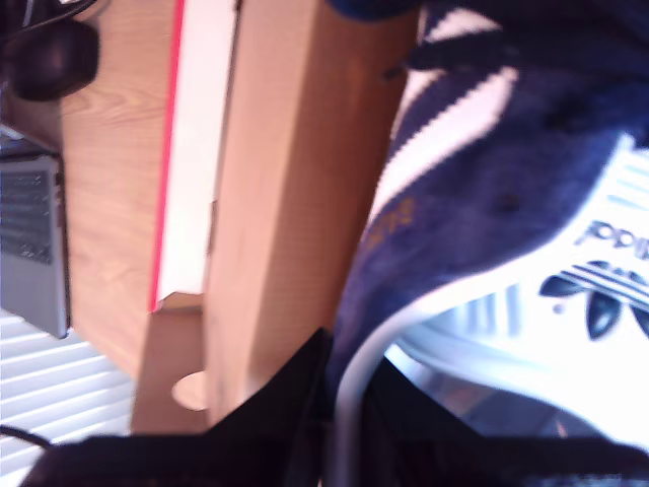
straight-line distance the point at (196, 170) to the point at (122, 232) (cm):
19.7
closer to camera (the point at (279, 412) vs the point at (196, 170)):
point at (279, 412)
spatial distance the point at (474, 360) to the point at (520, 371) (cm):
1.1
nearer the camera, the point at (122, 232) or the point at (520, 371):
point at (520, 371)
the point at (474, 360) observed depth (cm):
10.9
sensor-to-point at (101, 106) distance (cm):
50.1
